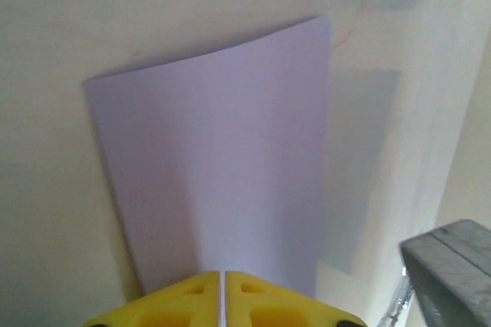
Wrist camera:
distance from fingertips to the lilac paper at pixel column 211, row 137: 4 centimeters
